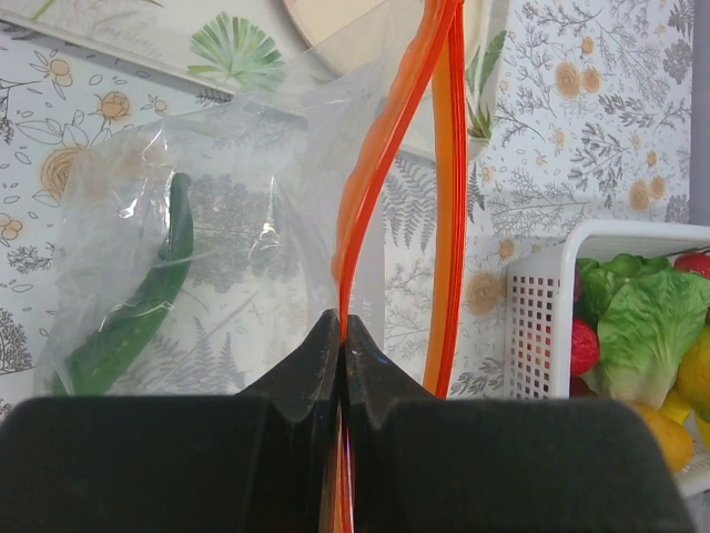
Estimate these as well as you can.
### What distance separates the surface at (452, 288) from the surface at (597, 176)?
0.464 m

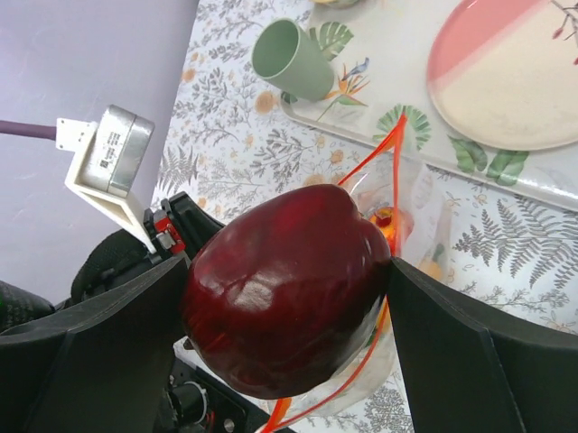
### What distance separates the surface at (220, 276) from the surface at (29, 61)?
0.650 m

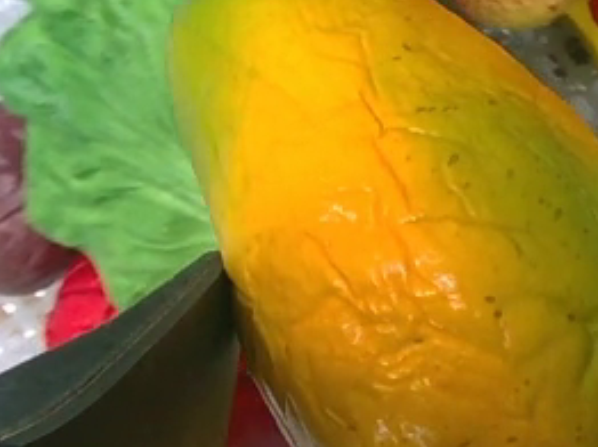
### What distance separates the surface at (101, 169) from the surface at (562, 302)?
0.158 m

